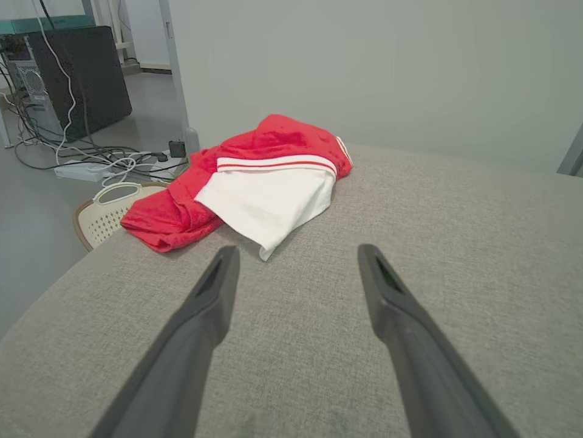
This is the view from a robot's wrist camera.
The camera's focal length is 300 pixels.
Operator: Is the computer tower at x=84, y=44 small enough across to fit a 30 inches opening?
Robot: yep
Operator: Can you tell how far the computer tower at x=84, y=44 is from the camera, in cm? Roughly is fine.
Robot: I'd say 128 centimeters.
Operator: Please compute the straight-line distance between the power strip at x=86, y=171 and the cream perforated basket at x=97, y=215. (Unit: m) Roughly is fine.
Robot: Close to 0.54 meters.
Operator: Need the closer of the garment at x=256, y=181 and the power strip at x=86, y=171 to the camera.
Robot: Pretty sure it's the garment.
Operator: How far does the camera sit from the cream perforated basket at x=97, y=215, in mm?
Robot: I'd estimate 722 millimeters.
